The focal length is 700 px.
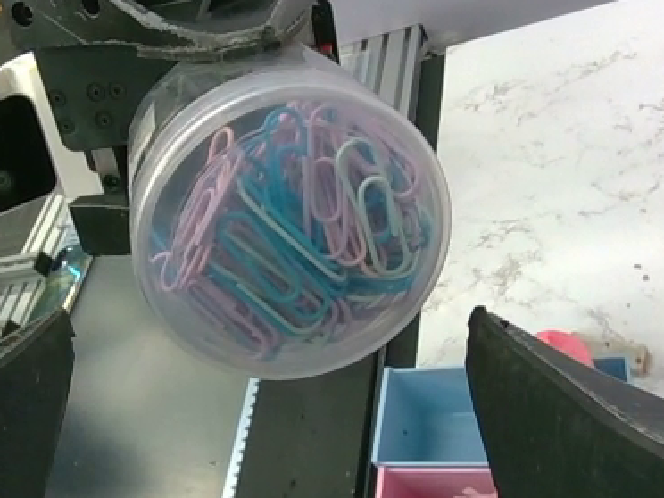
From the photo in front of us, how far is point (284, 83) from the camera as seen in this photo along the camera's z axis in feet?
0.38

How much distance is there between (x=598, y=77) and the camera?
0.70m

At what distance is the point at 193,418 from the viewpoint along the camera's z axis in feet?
2.23

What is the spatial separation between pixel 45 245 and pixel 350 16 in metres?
0.52

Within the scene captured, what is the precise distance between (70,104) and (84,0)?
0.05 meters

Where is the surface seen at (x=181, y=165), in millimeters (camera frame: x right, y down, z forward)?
(-25, -14, 116)

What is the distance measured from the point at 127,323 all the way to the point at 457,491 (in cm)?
46.1

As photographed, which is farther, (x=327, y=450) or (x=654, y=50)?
(x=654, y=50)

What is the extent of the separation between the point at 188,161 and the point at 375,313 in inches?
1.83

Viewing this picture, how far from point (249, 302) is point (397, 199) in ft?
0.11

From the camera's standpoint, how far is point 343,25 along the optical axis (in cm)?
89.9

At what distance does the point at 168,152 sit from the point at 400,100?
2.365 feet

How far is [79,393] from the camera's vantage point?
2.541 feet

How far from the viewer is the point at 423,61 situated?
0.85 meters

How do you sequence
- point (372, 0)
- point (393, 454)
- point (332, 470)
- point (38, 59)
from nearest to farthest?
point (38, 59) → point (393, 454) → point (332, 470) → point (372, 0)

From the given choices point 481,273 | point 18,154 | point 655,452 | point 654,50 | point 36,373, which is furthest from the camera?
point 654,50

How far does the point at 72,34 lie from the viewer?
202 millimetres

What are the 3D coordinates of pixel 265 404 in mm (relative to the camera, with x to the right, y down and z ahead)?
(-63, 144, 650)

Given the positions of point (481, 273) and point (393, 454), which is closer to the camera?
point (393, 454)

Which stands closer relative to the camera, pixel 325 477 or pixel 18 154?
pixel 18 154

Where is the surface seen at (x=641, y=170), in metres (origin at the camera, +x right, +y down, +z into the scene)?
(0.265, -0.068, 0.618)

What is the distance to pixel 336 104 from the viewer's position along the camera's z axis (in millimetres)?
116

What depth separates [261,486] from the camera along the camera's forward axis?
0.60 m
